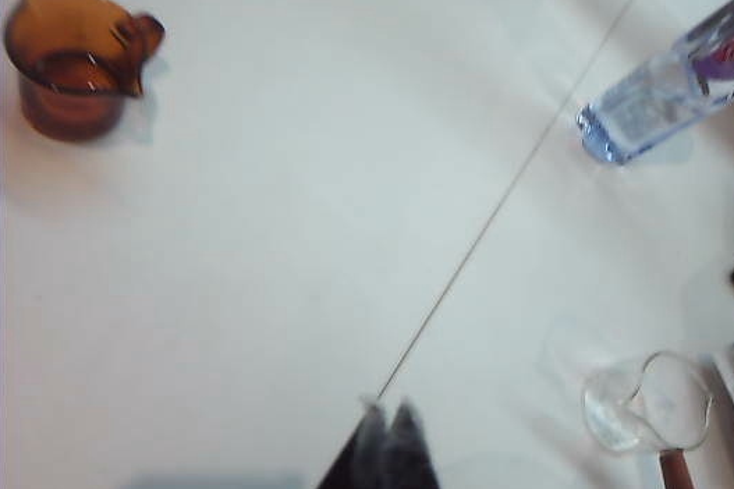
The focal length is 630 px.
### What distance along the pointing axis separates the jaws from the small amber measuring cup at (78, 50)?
24cm.

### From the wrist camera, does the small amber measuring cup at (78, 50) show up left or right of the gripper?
For the small amber measuring cup at (78, 50), it's left.

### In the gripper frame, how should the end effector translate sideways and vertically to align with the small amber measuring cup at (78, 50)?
The in-plane displacement from the gripper axis to the small amber measuring cup at (78, 50) amounts to 19cm to the left and 4cm down.

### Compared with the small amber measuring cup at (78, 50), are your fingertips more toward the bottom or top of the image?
The fingertips are nearer the bottom of the image than the small amber measuring cup at (78, 50).

